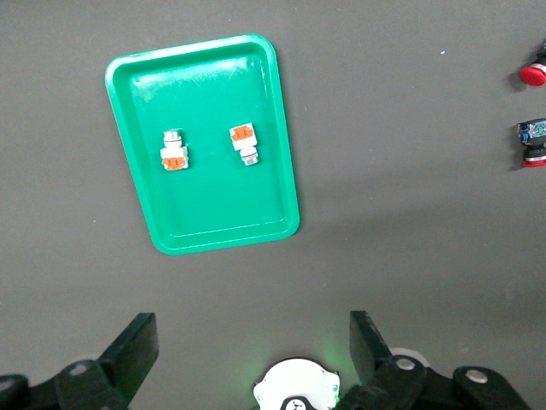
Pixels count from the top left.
The width of the green tray is 26.2 cm.
